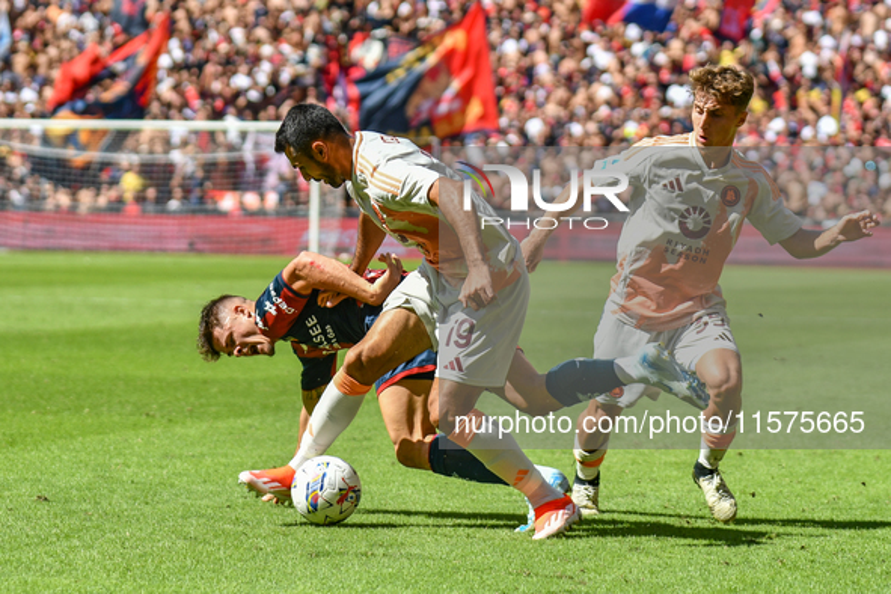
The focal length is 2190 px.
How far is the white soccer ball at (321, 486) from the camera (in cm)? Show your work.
Edges: (290, 489), (361, 489)
True size ≈ 28.3 cm
Size in pixels = 361 - 290 = 71 px
Distance = focal length × true size / size in pixels = 2190 × 28.3 / 71 = 872.9 cm
